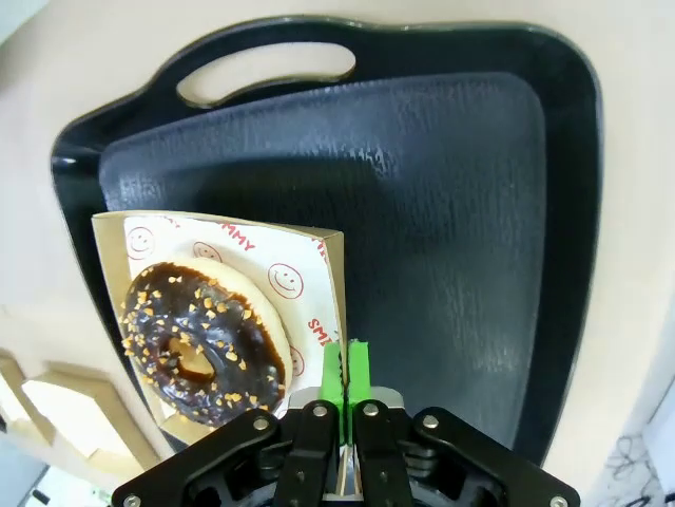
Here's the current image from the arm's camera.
> Determine whether the black tray at [444, 210] or the chocolate donut at [201, 338] is closer to the camera.
(a) the black tray (b) the chocolate donut
b
> In this picture, how far from the camera is the point at [534, 250]?
(a) 336 millimeters (b) 48 millimeters (c) 92 millimeters (d) 175 millimeters
d
> What is the depth value of the point at [252, 155]?
(a) 86 millimeters (b) 124 millimeters (c) 179 millimeters
c
> whats closer to the camera the point at [217, 212] or the point at [576, 218]
(a) the point at [576, 218] (b) the point at [217, 212]
a
> Can you tell if the point at [525, 108] is more than 300 millimeters away from the camera?
(a) No (b) Yes
a
